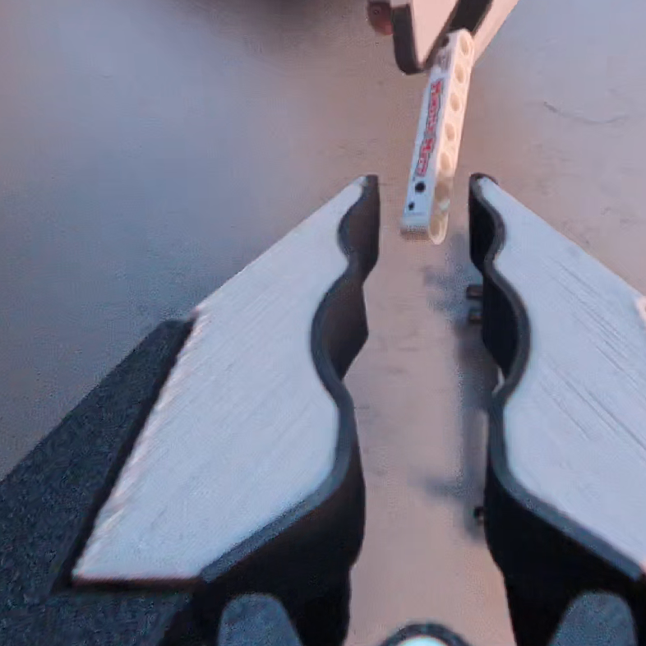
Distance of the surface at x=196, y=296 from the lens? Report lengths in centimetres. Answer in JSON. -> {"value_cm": 21.3}
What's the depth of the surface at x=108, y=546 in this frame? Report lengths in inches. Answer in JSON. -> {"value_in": 2.8}
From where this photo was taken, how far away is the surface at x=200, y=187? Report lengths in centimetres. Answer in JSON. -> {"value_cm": 22.8}
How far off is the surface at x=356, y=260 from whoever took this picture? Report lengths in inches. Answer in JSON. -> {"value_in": 4.5}
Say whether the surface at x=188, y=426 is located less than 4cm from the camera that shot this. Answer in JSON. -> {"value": false}
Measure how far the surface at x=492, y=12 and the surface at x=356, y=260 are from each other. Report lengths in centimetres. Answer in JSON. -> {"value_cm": 9.6}
